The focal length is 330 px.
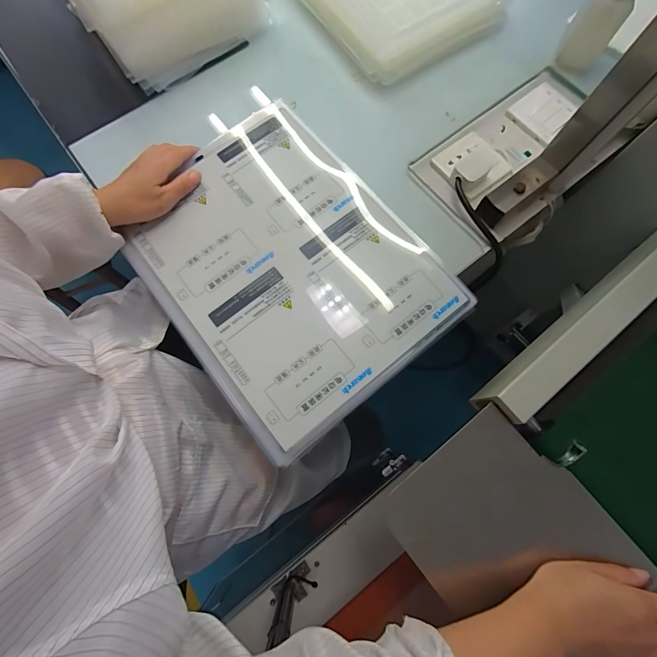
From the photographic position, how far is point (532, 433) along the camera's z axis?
0.394m

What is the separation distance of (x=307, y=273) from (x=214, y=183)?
7.07 inches

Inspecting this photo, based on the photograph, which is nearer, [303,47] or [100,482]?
[100,482]

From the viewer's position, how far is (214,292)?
0.386 m

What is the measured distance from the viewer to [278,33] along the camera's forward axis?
569 mm

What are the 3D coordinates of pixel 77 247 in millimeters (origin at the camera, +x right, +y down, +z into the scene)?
(-286, -91, 363)

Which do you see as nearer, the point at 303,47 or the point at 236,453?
the point at 236,453

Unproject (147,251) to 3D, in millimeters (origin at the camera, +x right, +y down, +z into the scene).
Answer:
(-228, -95, 404)

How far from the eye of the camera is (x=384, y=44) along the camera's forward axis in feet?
1.665

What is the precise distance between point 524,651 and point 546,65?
773 millimetres

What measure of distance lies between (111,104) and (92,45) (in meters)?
0.094

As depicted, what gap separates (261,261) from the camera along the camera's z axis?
398 millimetres

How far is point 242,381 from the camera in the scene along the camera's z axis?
35.8 cm

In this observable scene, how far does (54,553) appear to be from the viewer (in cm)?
16.8

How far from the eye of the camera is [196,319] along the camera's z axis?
0.377m

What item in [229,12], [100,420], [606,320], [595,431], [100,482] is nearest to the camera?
[100,482]

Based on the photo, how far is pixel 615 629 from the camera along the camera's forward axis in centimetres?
31.5

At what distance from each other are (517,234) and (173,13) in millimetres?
631

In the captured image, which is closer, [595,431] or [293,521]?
[595,431]

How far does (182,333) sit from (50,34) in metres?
0.734

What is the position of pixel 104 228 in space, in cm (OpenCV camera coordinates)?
(-25.5, -11.3, 36.5)

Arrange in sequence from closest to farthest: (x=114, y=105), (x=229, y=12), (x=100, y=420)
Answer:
(x=100, y=420) → (x=229, y=12) → (x=114, y=105)

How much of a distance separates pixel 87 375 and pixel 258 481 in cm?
27.5
